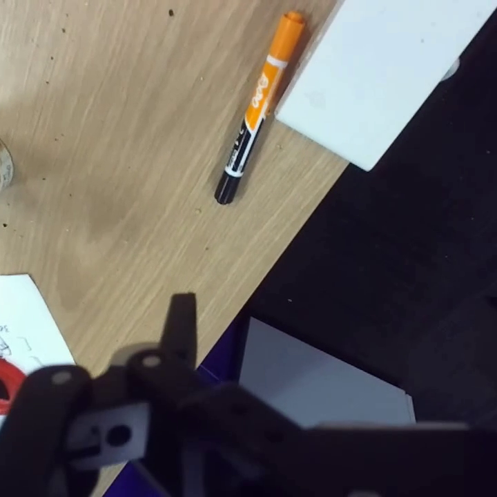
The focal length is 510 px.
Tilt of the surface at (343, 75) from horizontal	4 degrees
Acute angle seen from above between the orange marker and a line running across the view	69 degrees
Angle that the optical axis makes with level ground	56 degrees
